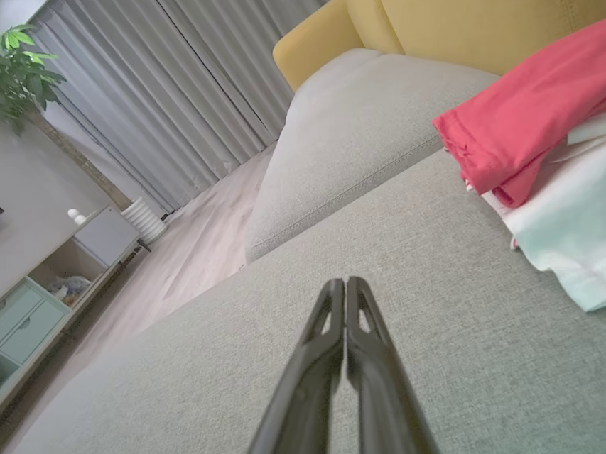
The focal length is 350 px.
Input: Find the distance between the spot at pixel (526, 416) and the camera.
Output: The spot at pixel (526, 416) sits about 0.124 meters away.
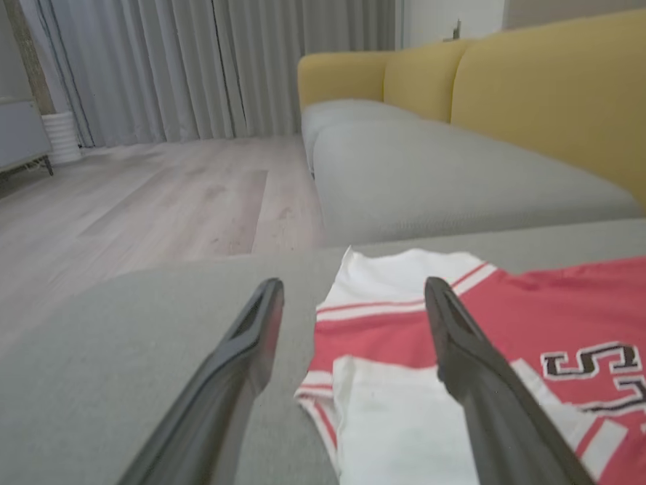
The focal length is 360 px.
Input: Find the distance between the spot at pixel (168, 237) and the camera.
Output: The spot at pixel (168, 237) sits about 1.420 meters away.
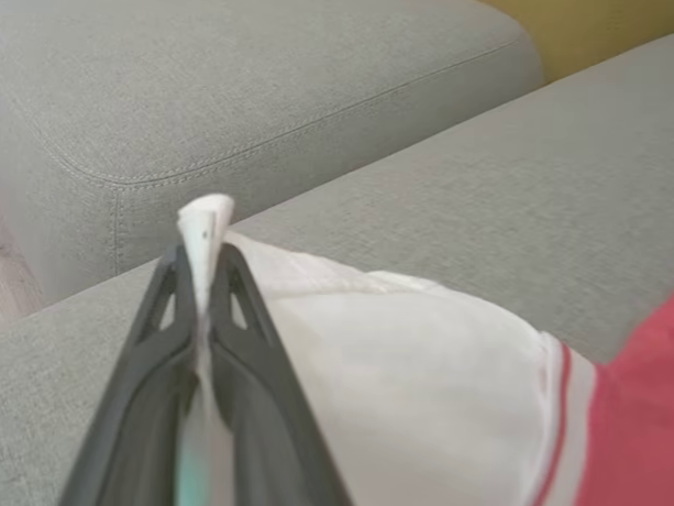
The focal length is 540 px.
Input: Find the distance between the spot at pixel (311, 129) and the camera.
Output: The spot at pixel (311, 129) sits about 0.446 meters away.
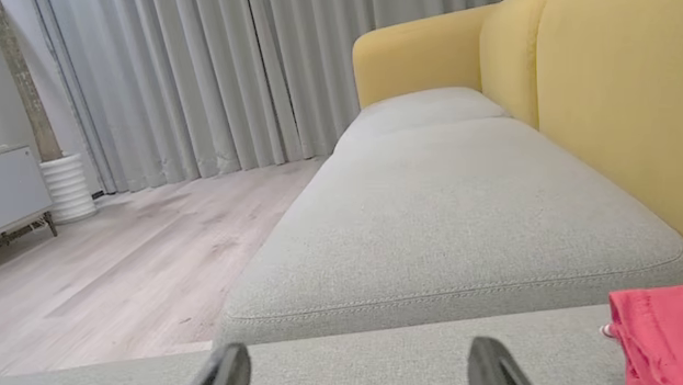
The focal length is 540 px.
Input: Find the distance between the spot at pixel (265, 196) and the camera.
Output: The spot at pixel (265, 196) sits about 2.845 meters away.
